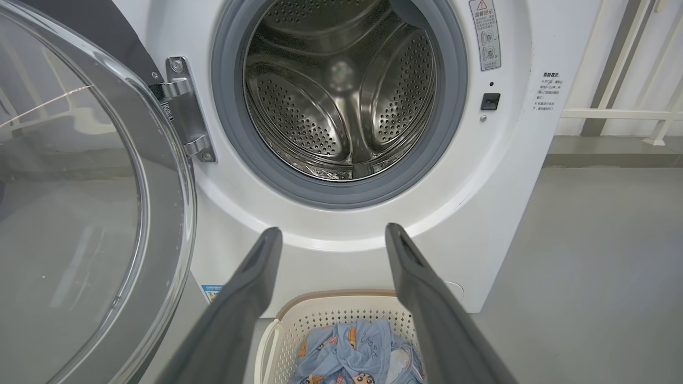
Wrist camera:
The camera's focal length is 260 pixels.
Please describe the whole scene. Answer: A white front-loading washing machine stands on a grey floor with its round glass door swung open to the left, showing an empty metal drum. In front of it is a pale basket with small holes, holding blue fabric with colourful patterns. Two dark gripper fingers point into the view from below, and white railings are visible at the right.
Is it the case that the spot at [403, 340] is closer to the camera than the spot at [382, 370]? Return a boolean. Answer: False
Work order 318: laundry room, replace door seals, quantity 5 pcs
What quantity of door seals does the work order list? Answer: 5 pcs
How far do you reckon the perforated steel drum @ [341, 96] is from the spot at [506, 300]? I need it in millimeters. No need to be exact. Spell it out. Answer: Six hundred eight millimetres.
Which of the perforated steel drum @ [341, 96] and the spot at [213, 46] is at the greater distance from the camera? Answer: The perforated steel drum @ [341, 96].
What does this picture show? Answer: A gripper's two dark fingers reach toward an open front-loading washing machine, with a basket of clothes on the floor below it.
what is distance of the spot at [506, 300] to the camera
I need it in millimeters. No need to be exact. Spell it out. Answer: Five hundred eighty-seven millimetres.
